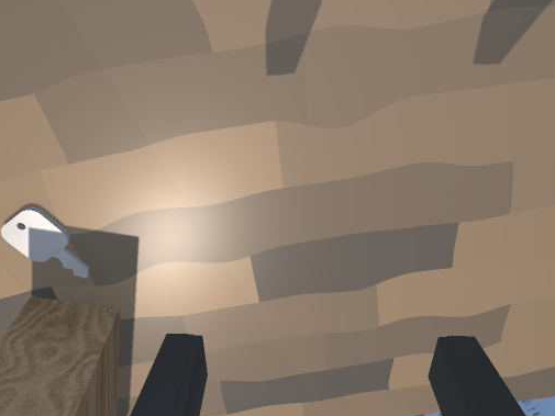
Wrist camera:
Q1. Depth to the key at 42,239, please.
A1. 0.197 metres

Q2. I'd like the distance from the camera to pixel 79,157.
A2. 0.179 metres

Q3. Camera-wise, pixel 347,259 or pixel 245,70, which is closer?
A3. pixel 245,70

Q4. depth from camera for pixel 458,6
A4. 0.154 metres

